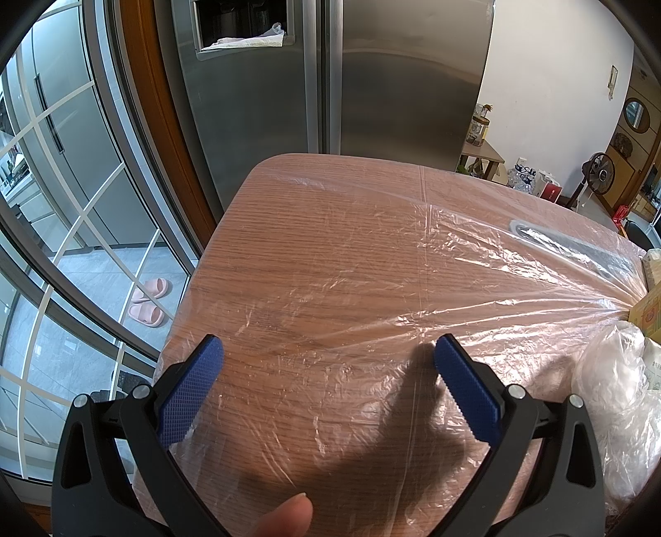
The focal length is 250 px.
From where this photo was taken, how far away is the spot at (507,136)? Round it. Say it as you would aloud.
one hundred twenty-three centimetres
how far between the spot at (114,227) and the spot at (390,287)
Round it. Say it as you would aloud.
one hundred forty-six centimetres
The spot at (283,466): less than 4.8 centimetres from camera? (yes/no)
no
What depth would a depth sensor at the camera report for the spot at (454,261)? Round it. Say it as you would aloud.
fourteen centimetres
In the actual world, the spot at (445,318) is how far from the spot at (507,136)? Round it. Say it as you would aloud.
one hundred eighty-five centimetres
